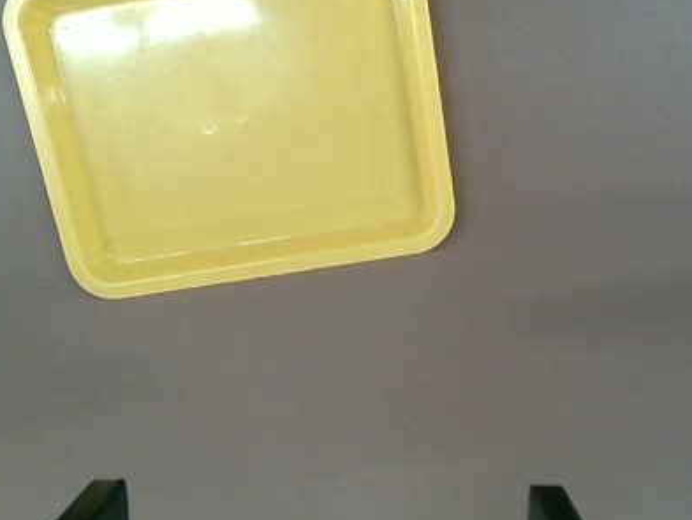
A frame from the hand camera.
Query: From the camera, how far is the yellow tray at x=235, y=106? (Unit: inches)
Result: Somewhere near 22.8 in.
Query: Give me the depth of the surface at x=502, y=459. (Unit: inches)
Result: Roughly 25.4 in.
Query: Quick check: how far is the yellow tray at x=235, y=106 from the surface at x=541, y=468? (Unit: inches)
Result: I get 17.2 in.
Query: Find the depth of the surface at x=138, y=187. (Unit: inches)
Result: Approximately 23.7 in.
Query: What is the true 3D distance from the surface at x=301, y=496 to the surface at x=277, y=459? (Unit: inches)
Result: Roughly 1.8 in.
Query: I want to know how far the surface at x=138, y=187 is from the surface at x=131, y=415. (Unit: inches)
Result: roughly 8.6 in
